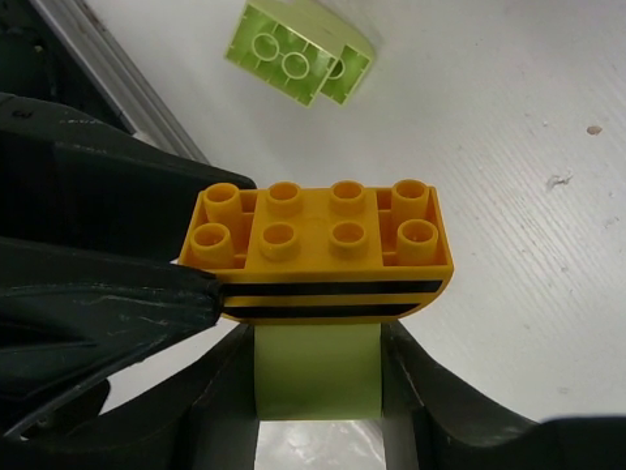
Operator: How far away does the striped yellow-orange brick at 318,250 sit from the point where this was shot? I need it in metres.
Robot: 0.122 m
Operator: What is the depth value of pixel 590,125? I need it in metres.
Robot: 0.220 m
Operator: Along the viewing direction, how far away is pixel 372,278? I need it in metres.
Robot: 0.117 m
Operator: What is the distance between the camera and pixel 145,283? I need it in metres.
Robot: 0.112 m
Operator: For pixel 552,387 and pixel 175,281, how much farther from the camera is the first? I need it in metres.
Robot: 0.166 m
